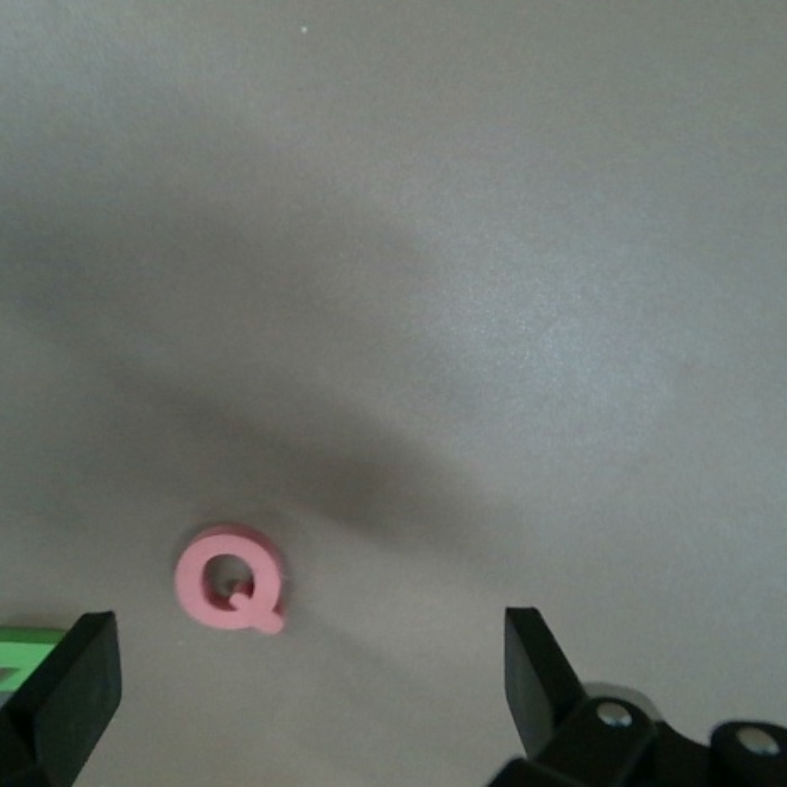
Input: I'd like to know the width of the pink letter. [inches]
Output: 1.3 inches
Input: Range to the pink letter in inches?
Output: 8.1 inches
